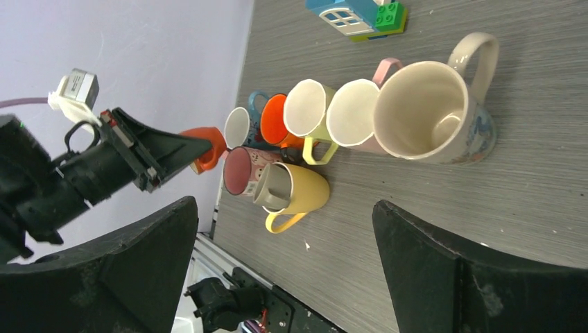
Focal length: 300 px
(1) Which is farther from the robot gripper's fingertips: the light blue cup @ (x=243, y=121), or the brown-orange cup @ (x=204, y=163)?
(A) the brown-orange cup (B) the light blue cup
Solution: B
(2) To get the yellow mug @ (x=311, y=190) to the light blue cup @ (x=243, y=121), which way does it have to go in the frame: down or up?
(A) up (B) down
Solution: A
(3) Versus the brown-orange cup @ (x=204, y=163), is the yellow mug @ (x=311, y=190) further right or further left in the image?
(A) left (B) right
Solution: B
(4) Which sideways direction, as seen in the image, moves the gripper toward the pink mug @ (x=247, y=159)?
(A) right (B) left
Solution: B
